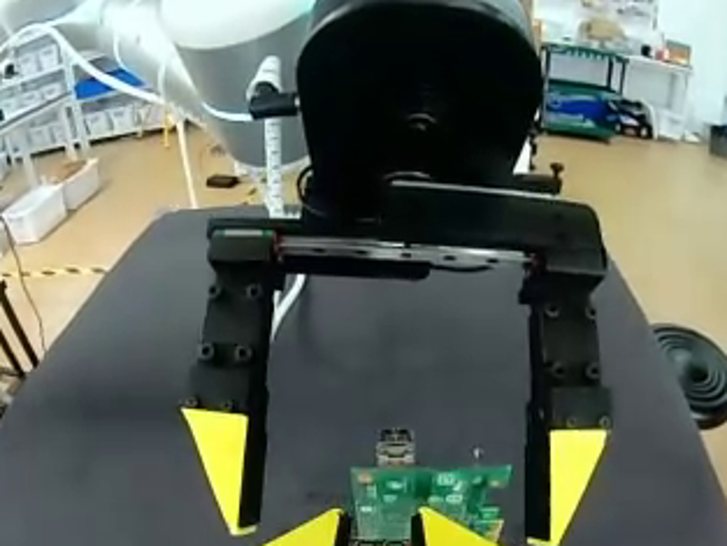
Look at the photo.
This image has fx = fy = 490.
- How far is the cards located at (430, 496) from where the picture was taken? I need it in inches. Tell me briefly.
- In this image, the depth of the cards located at (430, 496) is roughly 7.3 in.
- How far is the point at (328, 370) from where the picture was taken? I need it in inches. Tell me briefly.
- In this image, the depth of the point at (328, 370) is roughly 17.4 in.
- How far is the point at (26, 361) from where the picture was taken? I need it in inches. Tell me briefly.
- In this image, the depth of the point at (26, 361) is roughly 62.8 in.
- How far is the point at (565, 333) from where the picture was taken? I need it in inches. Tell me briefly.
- In this image, the depth of the point at (565, 333) is roughly 5.6 in.
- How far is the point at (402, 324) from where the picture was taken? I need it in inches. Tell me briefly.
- In this image, the depth of the point at (402, 324) is roughly 19.4 in.
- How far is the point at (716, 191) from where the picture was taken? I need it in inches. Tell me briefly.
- In this image, the depth of the point at (716, 191) is roughly 105.8 in.
